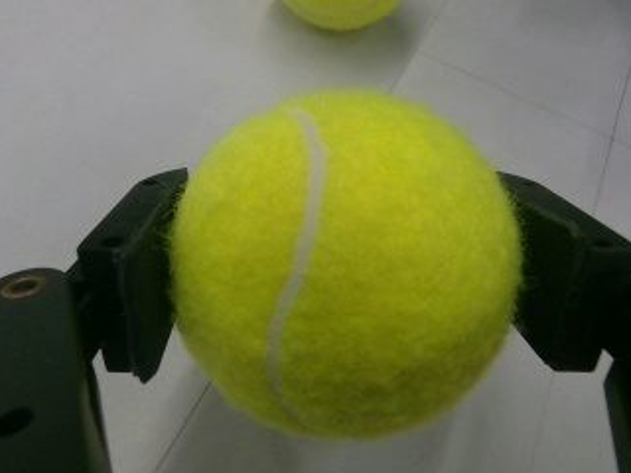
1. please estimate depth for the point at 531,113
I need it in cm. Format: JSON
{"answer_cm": 18.6}
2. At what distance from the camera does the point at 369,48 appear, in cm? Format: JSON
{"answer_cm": 19.3}
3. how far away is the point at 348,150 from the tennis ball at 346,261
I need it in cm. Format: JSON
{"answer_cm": 1.9}
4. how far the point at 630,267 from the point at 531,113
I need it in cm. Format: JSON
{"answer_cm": 13.0}
